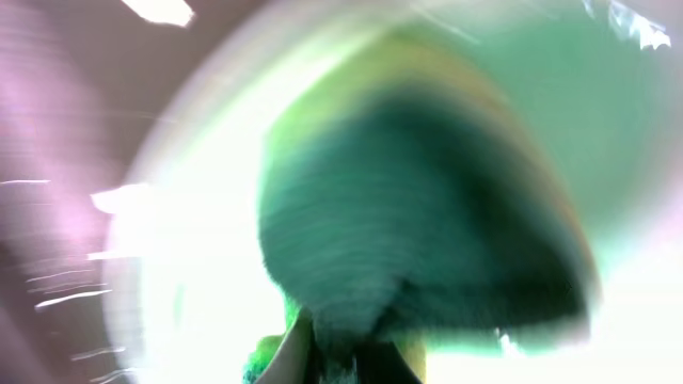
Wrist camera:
Query: How far does the camera sit from point (x=413, y=60)? Answer in a sentence.
Result: The camera sees point (x=413, y=60) at a depth of 0.082 metres.
Query: How far off is point (x=97, y=221) from whoever took this picture? Answer in a sentence.
Result: The estimated depth of point (x=97, y=221) from the camera is 0.089 metres.
Query: depth from camera for point (x=481, y=41)
Answer in a sentence.
Result: The photo places point (x=481, y=41) at a depth of 0.079 metres.
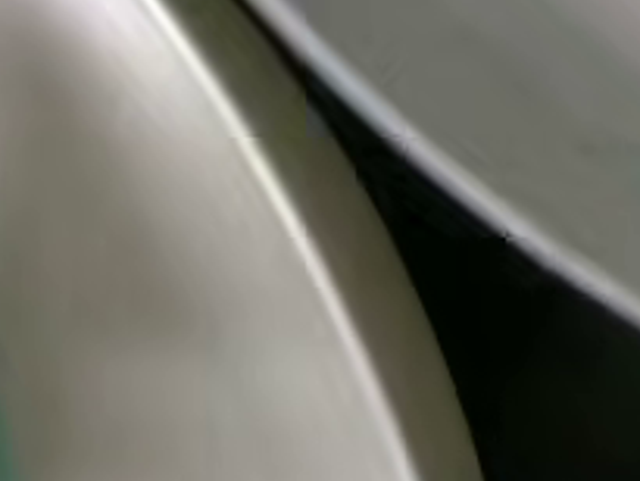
Query: How far does the camera sit from point (x=298, y=395)? Answer in a sentence.
Result: The camera sees point (x=298, y=395) at a depth of 0.109 metres.
Query: How far off is point (x=401, y=407) from whoever took this picture? Answer in a sentence.
Result: The estimated depth of point (x=401, y=407) from the camera is 0.085 metres.
Query: depth from camera for point (x=563, y=423)
Answer in a sentence.
Result: The photo places point (x=563, y=423) at a depth of 0.092 metres.
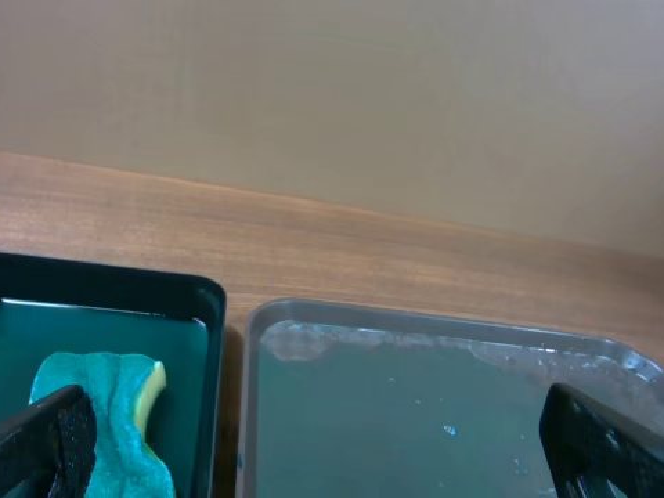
Query: How far does the camera sit from point (x=385, y=112)? Answer in a sentence.
Result: The camera sees point (x=385, y=112) at a depth of 0.576 metres.
Query: How far off is point (x=299, y=419) from whoever took this picture? Answer in a sentence.
Result: The estimated depth of point (x=299, y=419) from the camera is 0.299 metres.
Query: depth from camera for point (x=316, y=356)
Answer in a sentence.
Result: The photo places point (x=316, y=356) at a depth of 0.356 metres.
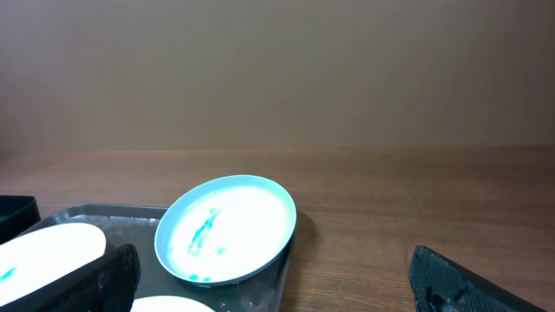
Query: How far does the camera sit from point (x=466, y=40)? Answer in a sentence.
Result: The camera sees point (x=466, y=40) at a depth of 0.484 metres.
Query: How far off is point (x=150, y=91) from whoever took this picture? Answer in a sentence.
Result: The estimated depth of point (x=150, y=91) from the camera is 0.642 metres.
Query: depth from camera for point (x=243, y=54)
Answer in a sentence.
Result: The photo places point (x=243, y=54) at a depth of 0.566 metres.
